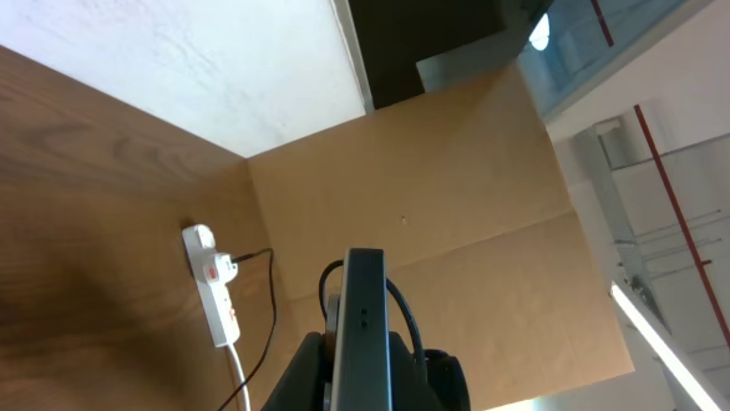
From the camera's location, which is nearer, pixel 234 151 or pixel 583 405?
pixel 234 151

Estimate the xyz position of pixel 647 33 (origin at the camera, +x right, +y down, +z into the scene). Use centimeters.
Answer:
(107.7, -65.9, 156.3)

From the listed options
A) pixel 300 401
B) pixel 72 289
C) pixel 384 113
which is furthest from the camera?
pixel 384 113

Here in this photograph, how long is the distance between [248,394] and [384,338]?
74.2cm

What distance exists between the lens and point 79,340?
1.337ft

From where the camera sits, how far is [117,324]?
466mm

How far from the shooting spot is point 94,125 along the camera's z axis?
1.788ft

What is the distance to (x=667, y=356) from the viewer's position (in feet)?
8.052

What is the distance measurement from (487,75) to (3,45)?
0.950 meters

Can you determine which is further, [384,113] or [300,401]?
[384,113]

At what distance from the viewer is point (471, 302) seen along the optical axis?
1.004 m

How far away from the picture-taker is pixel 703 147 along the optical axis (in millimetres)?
2708

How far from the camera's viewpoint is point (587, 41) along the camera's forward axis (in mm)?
2909

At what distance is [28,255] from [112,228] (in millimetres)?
132

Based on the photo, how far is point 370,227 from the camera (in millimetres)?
1056

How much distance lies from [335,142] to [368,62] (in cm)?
25.5

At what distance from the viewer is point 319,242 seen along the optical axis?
3.516 ft

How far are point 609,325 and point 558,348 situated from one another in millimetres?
129

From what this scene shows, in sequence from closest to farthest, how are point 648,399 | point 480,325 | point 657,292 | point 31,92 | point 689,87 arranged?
point 31,92 < point 480,325 < point 689,87 < point 657,292 < point 648,399

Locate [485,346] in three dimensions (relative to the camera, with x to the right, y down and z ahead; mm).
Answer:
(293, 345, 988)

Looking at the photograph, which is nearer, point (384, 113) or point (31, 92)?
point (31, 92)

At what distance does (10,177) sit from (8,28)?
165mm

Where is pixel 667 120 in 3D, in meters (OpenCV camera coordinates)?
(1.933, -0.546, 2.616)
